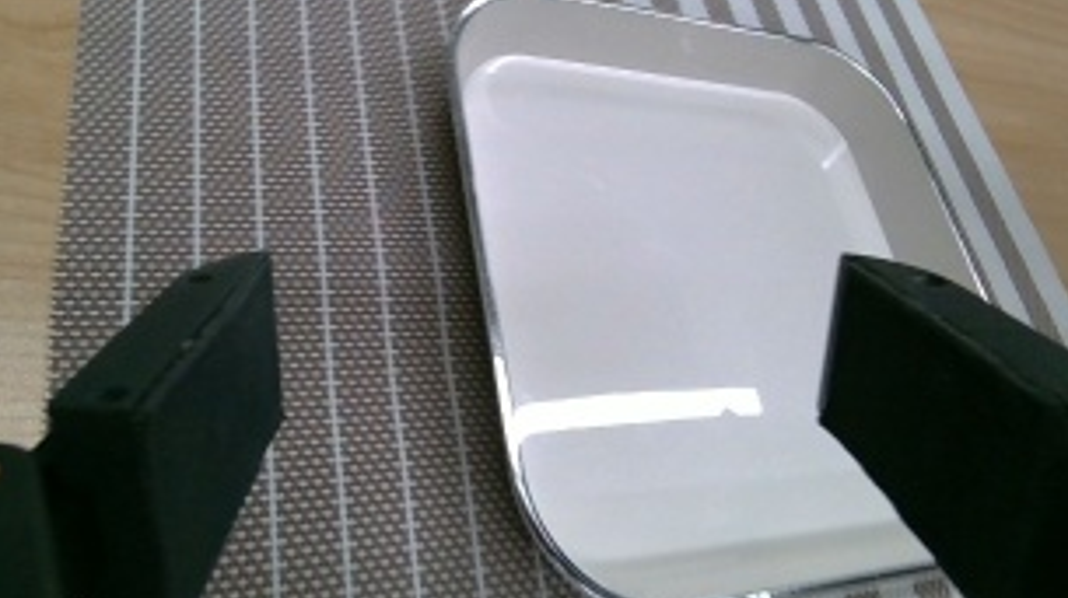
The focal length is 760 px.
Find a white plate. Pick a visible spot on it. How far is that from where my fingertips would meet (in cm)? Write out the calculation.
Where the fingertips would meet: pixel (551, 306), depth ≈ 11.4 cm
White plate: pixel (691, 155), depth ≈ 22.0 cm
Ahead = object depth − fingertip depth = 22.0 − 11.4 = 10.6 cm
Right of the fingertips ≈ 5.0 cm
Down from the fingertips ≈ -3.7 cm
Total distance = √(ahead² + right² + down²) = √(10.6² + 5.0² + (-3.7)²) = 12.3 cm
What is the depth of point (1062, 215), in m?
0.278
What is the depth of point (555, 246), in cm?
18.8
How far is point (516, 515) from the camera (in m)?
0.155
